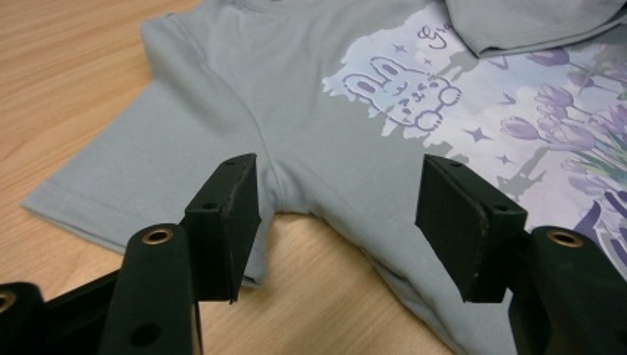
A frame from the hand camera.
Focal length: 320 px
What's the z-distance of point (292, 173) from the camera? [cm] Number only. 18
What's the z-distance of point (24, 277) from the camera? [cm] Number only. 15
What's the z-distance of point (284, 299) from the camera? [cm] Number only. 14
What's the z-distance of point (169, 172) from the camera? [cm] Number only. 19
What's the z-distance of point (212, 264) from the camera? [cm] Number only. 8
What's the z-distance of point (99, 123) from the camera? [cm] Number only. 21
